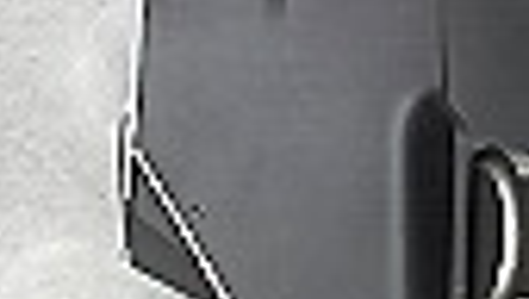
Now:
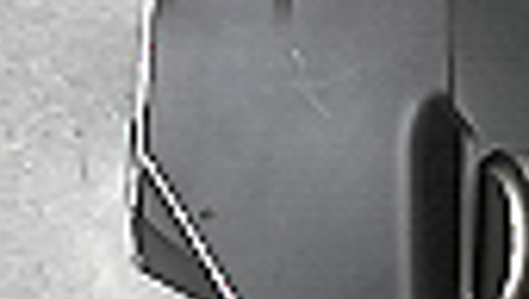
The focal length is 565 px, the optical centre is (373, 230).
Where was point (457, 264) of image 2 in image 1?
[450, 259]
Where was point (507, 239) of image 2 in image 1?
[500, 234]
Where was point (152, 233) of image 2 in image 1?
[141, 226]
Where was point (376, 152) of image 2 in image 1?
[369, 147]
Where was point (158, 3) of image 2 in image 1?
out of view
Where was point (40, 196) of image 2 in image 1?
[31, 190]
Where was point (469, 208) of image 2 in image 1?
[463, 203]
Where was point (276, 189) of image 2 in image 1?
[269, 184]
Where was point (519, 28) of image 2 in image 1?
[513, 22]
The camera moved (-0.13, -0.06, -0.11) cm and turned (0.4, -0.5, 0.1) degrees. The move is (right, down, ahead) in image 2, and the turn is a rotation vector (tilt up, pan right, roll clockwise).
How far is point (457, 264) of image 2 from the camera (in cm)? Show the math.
Match in image 1: (450, 259)
Lens distortion: small
Without the rotation = (450, 259) rotated by (-0.4, 0.5, -0.1) degrees = (455, 263)
Shift in x = 455 − 457 = -2 px, too small to triangulate
Depth ≈ 39.0 cm
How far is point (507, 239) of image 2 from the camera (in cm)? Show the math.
Match in image 1: (500, 234)
Lens distortion: small
Without the rotation = (500, 234) rotated by (-0.4, 0.5, -0.1) degrees = (505, 238)
Shift in x = 505 − 507 = -2 px, too small to triangulate
Depth ≈ 36.0 cm
